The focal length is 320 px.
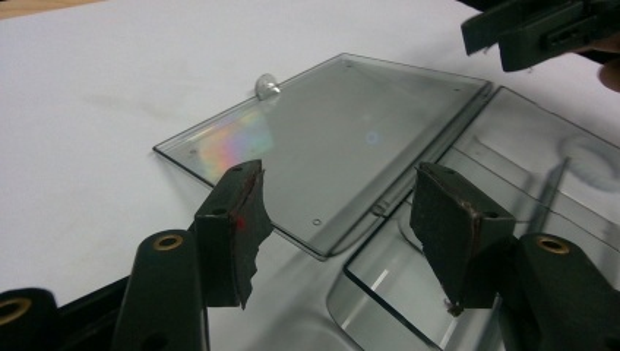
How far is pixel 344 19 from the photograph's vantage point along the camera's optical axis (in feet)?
1.12

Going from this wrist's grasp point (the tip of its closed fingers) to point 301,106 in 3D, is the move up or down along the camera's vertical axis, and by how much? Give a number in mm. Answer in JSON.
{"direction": "up", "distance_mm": 59}

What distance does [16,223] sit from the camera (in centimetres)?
14.5

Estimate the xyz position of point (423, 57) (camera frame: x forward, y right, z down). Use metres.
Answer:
(0.315, 0.113, -0.118)

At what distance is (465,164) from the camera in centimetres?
22.0

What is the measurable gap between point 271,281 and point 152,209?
0.07 m

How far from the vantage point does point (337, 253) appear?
0.531ft

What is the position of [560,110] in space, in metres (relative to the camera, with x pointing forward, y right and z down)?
(0.297, 0.237, -0.062)

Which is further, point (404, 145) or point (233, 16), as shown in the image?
point (233, 16)

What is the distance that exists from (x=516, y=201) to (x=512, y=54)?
0.09 m

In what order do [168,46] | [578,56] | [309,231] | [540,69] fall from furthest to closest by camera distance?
1. [578,56]
2. [540,69]
3. [168,46]
4. [309,231]

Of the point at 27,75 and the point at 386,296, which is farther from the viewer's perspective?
the point at 27,75

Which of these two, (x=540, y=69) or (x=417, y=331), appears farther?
(x=540, y=69)

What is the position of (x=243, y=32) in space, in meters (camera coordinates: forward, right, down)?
(0.287, -0.061, -0.130)

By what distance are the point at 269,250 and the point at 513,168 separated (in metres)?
0.19

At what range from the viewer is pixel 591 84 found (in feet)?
1.14

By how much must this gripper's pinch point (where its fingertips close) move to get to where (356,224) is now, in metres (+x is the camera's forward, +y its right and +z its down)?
(0.062, 0.016, 0.019)

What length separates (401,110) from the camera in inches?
9.87

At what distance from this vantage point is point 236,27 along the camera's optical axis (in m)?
0.29

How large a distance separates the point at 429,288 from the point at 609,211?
0.16m

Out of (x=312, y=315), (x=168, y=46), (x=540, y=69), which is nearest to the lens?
(x=312, y=315)

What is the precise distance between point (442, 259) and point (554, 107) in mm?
308

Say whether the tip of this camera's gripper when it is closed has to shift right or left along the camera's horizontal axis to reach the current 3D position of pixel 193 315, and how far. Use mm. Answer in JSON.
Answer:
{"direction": "left", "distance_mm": 28}

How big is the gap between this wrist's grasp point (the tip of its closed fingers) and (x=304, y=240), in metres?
0.06

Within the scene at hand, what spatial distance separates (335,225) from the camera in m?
0.17

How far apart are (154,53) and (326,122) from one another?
145 mm

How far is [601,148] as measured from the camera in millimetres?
265
